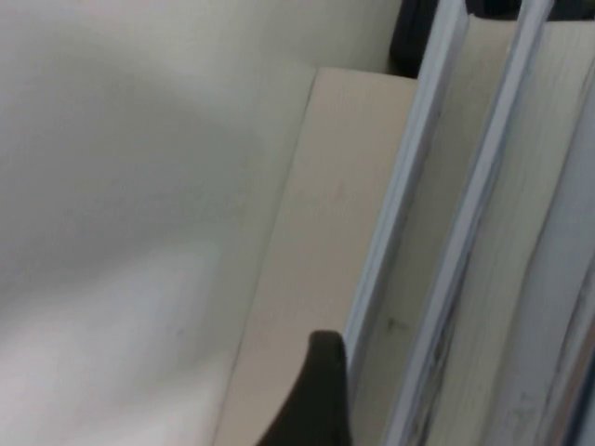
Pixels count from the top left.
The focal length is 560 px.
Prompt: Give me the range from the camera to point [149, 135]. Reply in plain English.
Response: Around 126 mm.

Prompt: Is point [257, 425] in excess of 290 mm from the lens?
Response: no

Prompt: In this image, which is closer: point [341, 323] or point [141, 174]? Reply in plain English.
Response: It looks like point [141, 174] is nearer.

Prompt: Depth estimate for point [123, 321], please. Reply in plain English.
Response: 134 mm.

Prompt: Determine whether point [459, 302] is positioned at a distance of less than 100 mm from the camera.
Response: no

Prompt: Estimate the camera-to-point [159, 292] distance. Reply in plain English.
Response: Depth: 144 mm.

